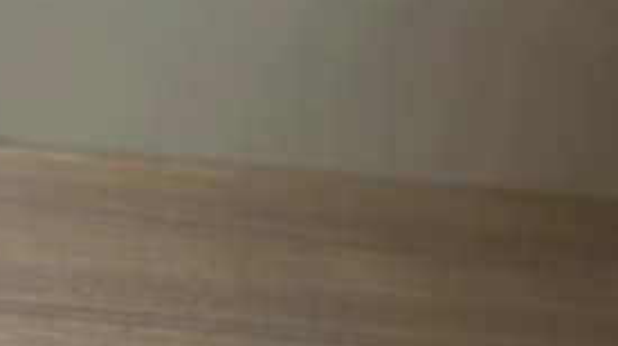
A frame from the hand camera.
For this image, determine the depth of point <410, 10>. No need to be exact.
63 cm
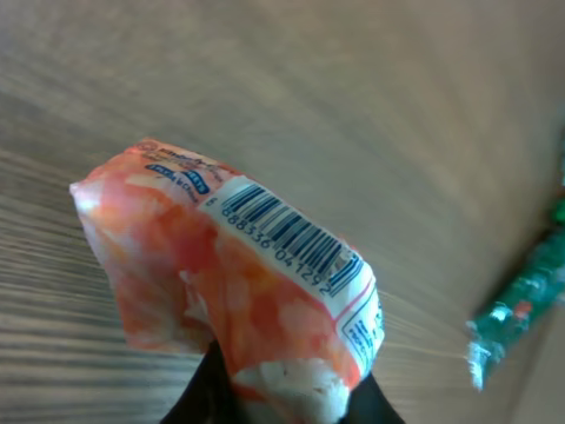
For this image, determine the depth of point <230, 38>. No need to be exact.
14 cm
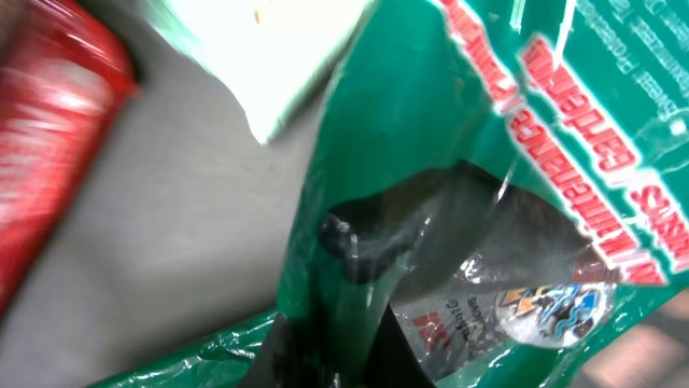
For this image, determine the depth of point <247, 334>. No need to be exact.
14 cm
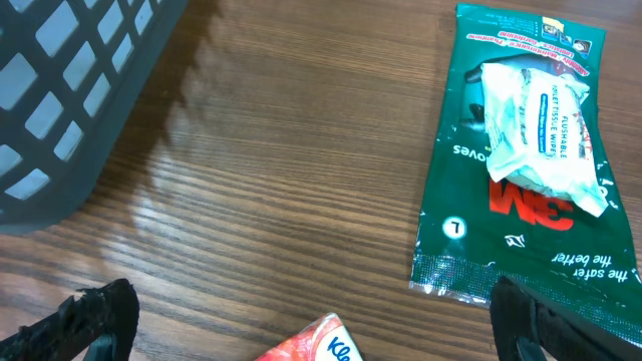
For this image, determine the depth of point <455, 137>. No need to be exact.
25 cm
